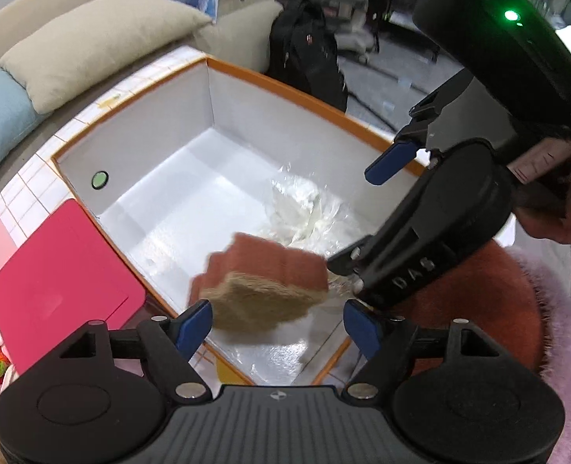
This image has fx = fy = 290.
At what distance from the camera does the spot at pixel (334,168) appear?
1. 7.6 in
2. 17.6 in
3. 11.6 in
3. 11.6 in
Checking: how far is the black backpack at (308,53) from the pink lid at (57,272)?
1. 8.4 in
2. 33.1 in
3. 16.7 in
2. 33.1 in
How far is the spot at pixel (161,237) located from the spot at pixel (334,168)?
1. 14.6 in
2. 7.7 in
2. 7.7 in
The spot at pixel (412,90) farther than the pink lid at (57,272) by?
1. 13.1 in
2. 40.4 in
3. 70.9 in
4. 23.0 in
2. 40.4 in
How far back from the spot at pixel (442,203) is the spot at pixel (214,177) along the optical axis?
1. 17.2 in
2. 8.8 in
2. 8.8 in
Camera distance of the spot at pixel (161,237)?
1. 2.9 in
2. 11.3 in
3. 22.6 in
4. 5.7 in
2. 11.3 in
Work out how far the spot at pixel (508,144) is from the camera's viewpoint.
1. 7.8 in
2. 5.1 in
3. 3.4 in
3. 3.4 in
